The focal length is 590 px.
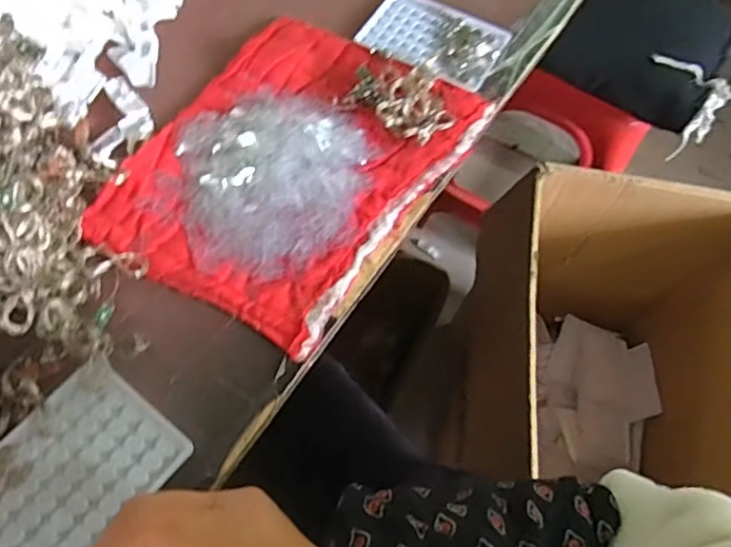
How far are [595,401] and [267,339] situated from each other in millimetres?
769

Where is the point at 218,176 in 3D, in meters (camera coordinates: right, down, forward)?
(-0.124, -0.080, 0.476)

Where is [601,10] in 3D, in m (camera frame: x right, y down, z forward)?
(0.450, -0.514, 1.218)

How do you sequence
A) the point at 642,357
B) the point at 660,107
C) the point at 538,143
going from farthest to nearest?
the point at 538,143 → the point at 642,357 → the point at 660,107

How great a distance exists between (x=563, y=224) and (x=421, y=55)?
45.9cm

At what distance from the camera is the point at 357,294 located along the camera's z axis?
459 mm

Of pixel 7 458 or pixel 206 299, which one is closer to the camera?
pixel 7 458

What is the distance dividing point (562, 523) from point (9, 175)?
39.0cm

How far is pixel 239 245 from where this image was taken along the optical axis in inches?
17.73

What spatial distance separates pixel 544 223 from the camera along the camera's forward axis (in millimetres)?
956

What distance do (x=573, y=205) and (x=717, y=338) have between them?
10.42 inches

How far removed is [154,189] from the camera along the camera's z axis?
1.536 ft

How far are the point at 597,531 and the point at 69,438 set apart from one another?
0.312m

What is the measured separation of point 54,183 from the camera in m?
0.422

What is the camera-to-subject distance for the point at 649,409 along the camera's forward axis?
1.027m

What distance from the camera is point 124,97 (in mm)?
508

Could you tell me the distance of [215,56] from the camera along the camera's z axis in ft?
1.847

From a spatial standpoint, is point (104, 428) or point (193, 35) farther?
point (193, 35)

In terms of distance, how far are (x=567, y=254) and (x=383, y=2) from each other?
0.615m

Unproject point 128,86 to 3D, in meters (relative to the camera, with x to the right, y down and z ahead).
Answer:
(-0.218, -0.170, 0.514)

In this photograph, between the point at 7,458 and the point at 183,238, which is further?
the point at 183,238

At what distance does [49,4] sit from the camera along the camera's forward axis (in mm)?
514

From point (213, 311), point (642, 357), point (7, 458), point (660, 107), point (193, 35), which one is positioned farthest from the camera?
point (642, 357)
